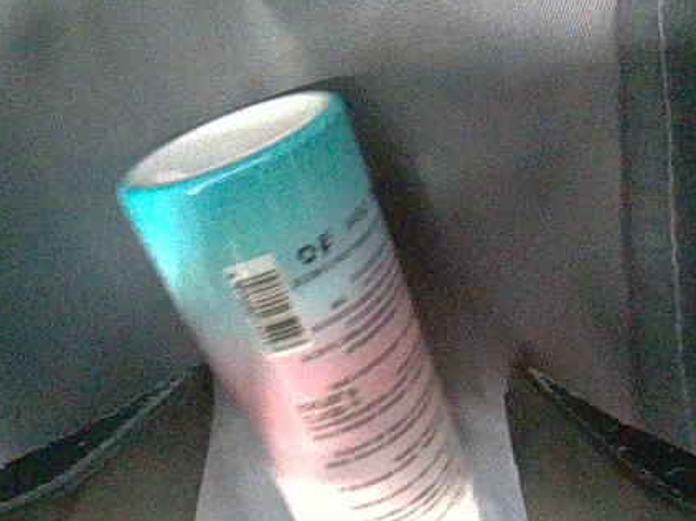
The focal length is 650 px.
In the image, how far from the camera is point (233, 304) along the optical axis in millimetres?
110

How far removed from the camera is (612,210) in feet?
0.373

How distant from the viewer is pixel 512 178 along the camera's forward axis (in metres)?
0.125

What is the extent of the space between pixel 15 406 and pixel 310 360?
6.3 cm

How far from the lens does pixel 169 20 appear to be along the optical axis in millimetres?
124

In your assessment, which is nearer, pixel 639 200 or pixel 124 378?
pixel 639 200

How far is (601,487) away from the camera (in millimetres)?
86

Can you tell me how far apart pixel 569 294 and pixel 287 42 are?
2.99 inches

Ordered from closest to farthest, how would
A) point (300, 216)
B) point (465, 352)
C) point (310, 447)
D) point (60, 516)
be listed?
point (60, 516) < point (300, 216) < point (310, 447) < point (465, 352)

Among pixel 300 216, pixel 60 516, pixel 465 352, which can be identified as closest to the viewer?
pixel 60 516

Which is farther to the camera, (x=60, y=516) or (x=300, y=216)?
(x=300, y=216)

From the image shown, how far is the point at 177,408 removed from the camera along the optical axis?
0.394ft

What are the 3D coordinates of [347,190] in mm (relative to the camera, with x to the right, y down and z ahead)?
(0, -12, 113)

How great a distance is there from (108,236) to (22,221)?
0.051ft

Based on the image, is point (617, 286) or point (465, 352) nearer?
point (617, 286)

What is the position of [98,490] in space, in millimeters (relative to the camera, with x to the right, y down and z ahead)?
(-33, 30, 84)

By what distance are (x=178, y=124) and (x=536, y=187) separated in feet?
0.232

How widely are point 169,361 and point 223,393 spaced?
0.049 ft

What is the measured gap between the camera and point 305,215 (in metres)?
0.106

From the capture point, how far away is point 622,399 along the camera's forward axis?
13.0 centimetres

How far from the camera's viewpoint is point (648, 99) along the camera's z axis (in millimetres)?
98

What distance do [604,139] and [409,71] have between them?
39 mm

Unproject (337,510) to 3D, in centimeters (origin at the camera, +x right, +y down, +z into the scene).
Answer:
(-0.2, 5.4, 13.6)
